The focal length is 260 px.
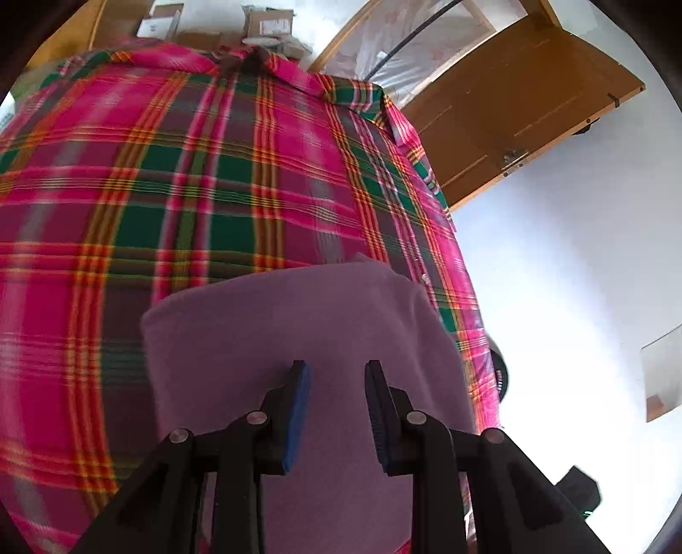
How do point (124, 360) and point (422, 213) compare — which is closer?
point (124, 360)

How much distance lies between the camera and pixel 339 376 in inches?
5.81

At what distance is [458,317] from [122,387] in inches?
15.12

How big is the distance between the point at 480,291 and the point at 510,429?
2.749 ft

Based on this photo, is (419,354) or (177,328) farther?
(419,354)

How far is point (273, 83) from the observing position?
316mm

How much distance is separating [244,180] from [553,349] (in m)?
1.445

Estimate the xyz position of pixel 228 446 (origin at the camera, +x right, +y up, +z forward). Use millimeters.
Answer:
(-32, -42, 62)

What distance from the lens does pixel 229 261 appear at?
17.8 cm

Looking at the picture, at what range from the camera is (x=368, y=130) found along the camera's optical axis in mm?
432

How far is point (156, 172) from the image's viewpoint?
0.163 meters

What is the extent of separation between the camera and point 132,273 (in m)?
0.133

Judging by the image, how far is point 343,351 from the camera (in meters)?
0.155

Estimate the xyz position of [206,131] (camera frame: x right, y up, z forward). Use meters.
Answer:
(-0.137, 0.174, 0.206)

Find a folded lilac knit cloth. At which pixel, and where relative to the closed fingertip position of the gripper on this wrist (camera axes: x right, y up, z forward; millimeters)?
(299, 333), offset (-22, 16, 15)

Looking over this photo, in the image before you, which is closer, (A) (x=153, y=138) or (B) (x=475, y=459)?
(B) (x=475, y=459)

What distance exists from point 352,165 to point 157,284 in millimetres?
294

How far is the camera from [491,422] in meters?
0.316
